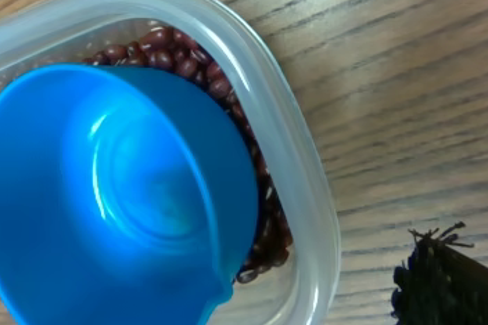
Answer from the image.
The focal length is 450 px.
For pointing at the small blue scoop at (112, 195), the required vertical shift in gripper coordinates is down.
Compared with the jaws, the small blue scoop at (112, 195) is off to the left.
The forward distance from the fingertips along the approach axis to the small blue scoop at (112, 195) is 6.4 cm.
